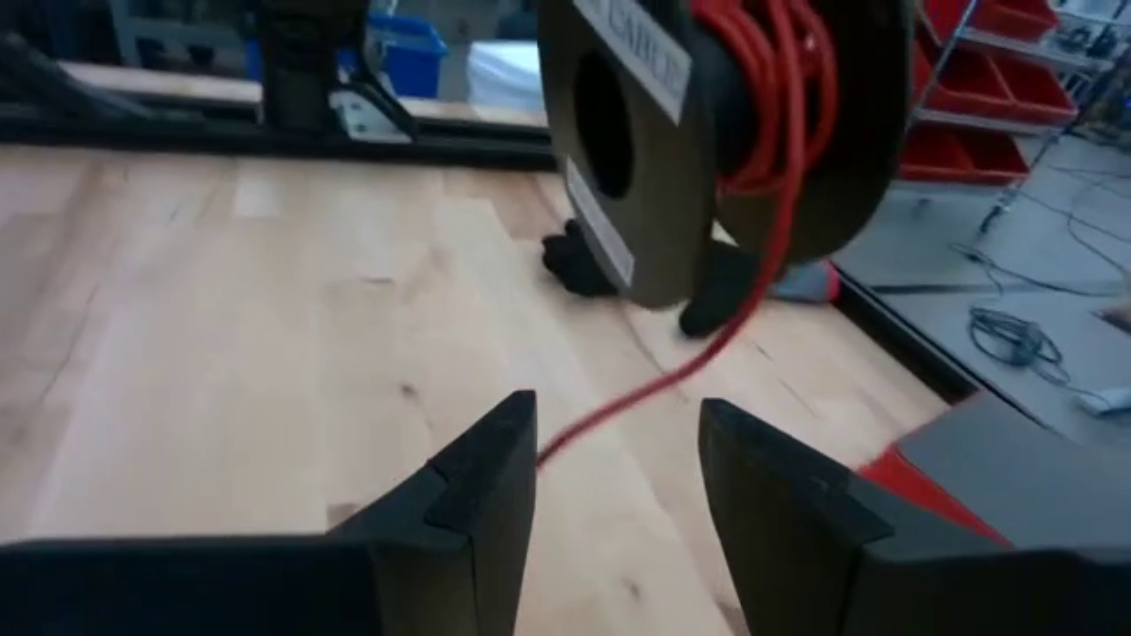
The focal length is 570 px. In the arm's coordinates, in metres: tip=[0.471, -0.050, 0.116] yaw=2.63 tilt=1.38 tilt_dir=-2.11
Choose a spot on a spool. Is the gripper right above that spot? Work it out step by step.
Spool: pixel (654, 138)
Going straight down, the gripper lands at: (624, 417)
Error right in the image ≈ -0.006 m, ignoring height (the point only appears right of the landing spot because of the viewpoint)
Error up in the image ≈ 0.003 m
Image right, in the arm's axes = (cos(yaw), sin(yaw)) = (cos(2.63), sin(2.63)) = (-0.872, 0.490)
Image up, in the arm's axes = (-sin(yaw), cos(yaw)) = (-0.490, -0.872)
Move = error right × image right + error up × image up = -0.006 × (-0.872, 0.490) + 0.003 × (-0.490, -0.872) = (0.004, -0.006) m
New position = tip + move = (0.471, -0.050) + (0.004, -0.006) = (0.475, -0.056) m
Distance to move = √(0.004² + (-0.006)²) = 0.007 m
Lined up (within 0.02 m)? 0.007 < 0.02, so yes
